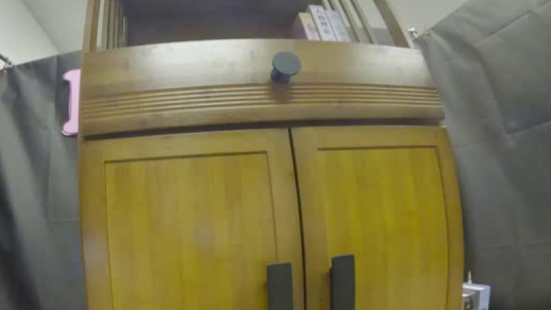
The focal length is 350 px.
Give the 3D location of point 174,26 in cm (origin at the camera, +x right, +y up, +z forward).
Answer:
(-24.6, 40.4, 83.4)

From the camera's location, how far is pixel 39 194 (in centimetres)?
92.6

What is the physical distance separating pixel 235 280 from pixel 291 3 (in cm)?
84.9

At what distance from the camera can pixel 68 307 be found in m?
0.828

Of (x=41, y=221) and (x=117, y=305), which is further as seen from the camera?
(x=41, y=221)

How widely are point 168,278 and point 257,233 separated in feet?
0.389

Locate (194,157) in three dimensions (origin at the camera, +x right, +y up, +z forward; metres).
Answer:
(-0.093, -0.003, 0.386)

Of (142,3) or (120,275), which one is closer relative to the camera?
(120,275)

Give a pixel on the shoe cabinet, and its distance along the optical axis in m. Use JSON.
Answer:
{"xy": [269, 280], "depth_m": 0.350}

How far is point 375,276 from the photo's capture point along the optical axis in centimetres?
39.1

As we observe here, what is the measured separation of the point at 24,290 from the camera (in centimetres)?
79.2

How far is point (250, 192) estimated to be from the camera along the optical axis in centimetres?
39.2

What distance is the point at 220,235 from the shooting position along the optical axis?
371 mm

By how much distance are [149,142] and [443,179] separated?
396 millimetres

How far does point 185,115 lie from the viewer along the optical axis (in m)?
0.401

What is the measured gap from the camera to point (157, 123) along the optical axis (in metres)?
0.390

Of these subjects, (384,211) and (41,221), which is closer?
(384,211)

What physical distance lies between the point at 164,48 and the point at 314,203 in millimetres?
301
